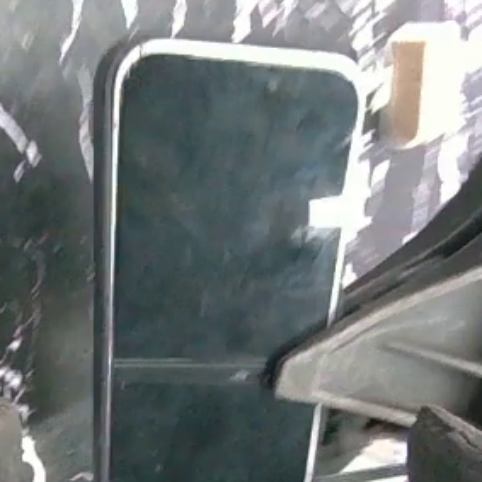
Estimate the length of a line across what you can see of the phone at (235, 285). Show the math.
Actual size ≈ 7.5 cm
Opposite edges: (96, 283), (339, 287)
Size in pixels = √((339 − 96)² + (287 − 283)²) = 243 px
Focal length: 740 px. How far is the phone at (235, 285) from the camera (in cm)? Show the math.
Depth = focal length × actual size / size in pixels = 740 × 7.5 / 243 = 22.8 cm
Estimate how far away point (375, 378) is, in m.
0.238
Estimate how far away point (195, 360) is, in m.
0.220
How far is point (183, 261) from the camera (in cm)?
20.8
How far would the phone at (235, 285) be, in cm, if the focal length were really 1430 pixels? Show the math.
Depth = focal length × actual size / size in pixels = 1430 × 7.5 / 243 = 44.1 cm
